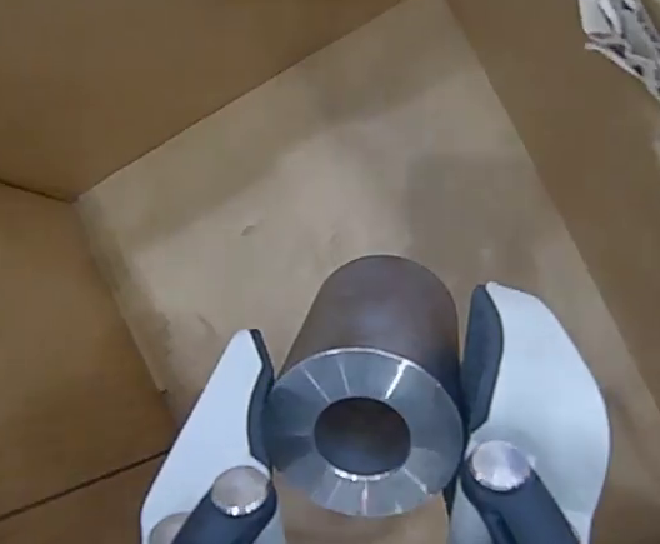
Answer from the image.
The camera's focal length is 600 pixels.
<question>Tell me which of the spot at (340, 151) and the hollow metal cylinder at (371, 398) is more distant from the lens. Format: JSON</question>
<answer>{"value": "spot at (340, 151)"}</answer>
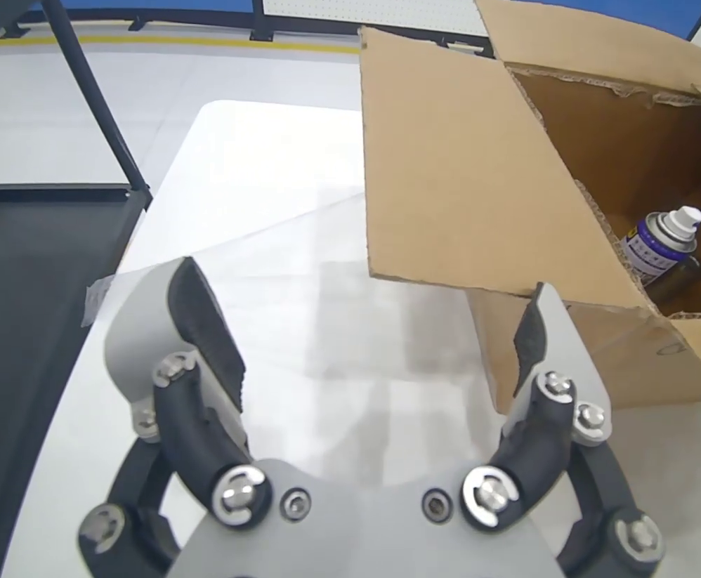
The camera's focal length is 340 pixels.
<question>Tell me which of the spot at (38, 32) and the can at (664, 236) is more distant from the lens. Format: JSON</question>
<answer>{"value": "spot at (38, 32)"}</answer>
